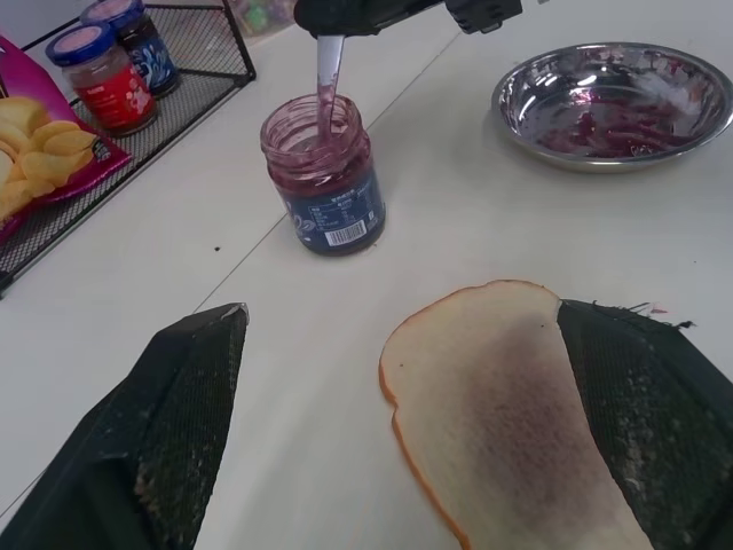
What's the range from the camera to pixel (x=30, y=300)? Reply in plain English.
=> 304 millimeters, roughly.
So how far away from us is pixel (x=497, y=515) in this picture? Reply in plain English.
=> Maybe 162 millimeters.
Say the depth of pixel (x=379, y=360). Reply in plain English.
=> The depth is 213 millimeters.
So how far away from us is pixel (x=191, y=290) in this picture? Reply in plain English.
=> I'd estimate 281 millimeters.
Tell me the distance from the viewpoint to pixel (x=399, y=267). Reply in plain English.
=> Approximately 260 millimeters.
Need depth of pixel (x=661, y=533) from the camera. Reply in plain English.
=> About 67 millimeters.
